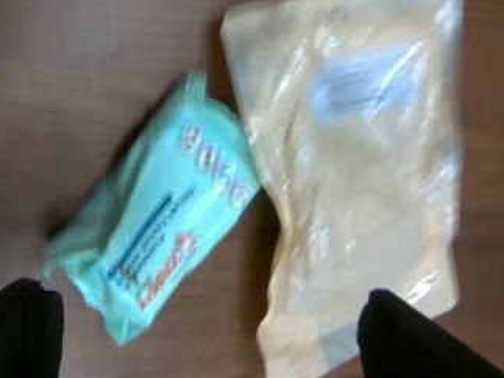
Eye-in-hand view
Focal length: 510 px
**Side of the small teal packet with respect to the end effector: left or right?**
Left, judging by the image.

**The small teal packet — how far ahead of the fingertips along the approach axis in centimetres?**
13.8 centimeters forward.

